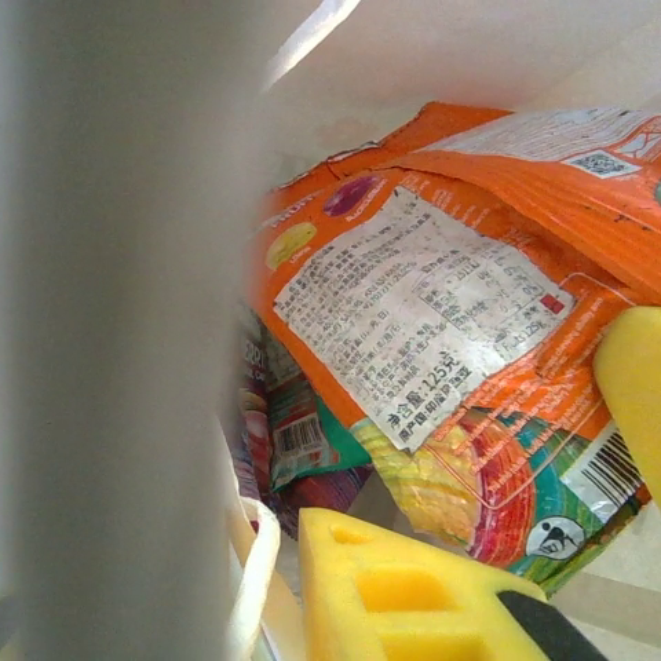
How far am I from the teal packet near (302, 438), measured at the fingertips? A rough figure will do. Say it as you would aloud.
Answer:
nineteen centimetres
